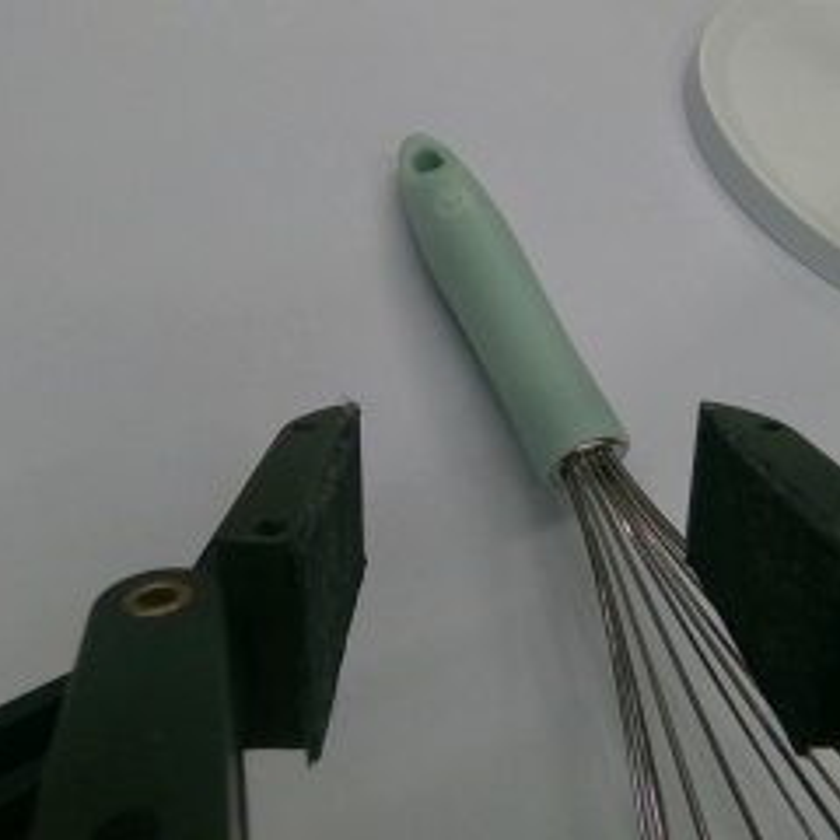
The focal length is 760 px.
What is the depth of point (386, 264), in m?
0.21
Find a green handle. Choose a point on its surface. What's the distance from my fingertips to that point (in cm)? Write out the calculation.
Where the fingertips would meet: at (513, 470), depth ≈ 11.4 cm
Green handle: at (558, 411), depth ≈ 16.9 cm
Forward = object depth - fingertip depth = 16.9 - 11.4 = 5.5 cm
Right of the fingertips ≈ 1.5 cm
Down from the fingertips ≈ -1.0 cm
Total distance = √(forward² + right² + down²) = √(5.5² + 1.5² + (-1.0)²) = 5.8 cm
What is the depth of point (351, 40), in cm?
27.2
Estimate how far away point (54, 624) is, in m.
0.15
